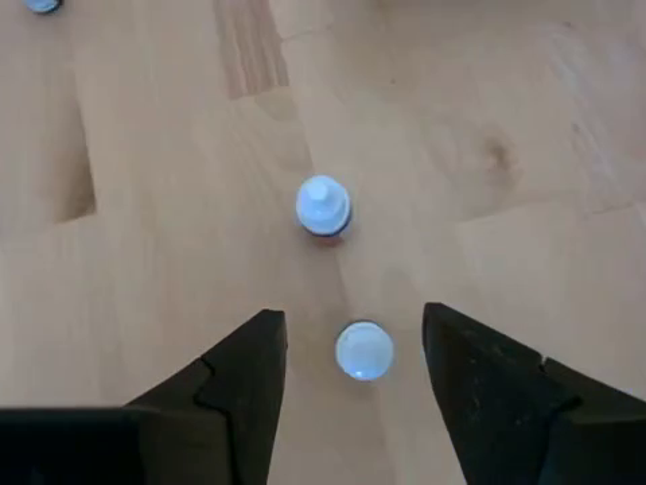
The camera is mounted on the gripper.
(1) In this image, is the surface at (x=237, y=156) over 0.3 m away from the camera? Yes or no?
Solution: no
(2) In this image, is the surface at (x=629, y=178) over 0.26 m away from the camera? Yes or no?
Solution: no
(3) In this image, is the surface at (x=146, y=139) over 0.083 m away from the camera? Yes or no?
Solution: yes
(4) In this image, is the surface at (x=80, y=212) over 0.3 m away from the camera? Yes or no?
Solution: no
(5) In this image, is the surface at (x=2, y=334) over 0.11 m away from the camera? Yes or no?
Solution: yes
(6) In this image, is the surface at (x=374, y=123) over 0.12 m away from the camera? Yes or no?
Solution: yes
